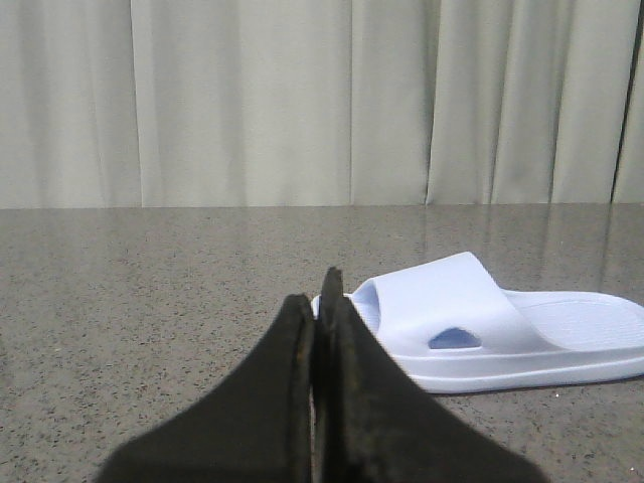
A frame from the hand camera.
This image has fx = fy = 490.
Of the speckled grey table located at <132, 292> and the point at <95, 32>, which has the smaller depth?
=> the speckled grey table located at <132, 292>
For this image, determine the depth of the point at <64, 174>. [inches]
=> 28.5 in
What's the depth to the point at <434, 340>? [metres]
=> 0.299 m
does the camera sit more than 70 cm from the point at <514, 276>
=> nope
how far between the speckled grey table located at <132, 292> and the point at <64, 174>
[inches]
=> 14.6 in
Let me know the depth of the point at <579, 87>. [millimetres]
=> 724 mm
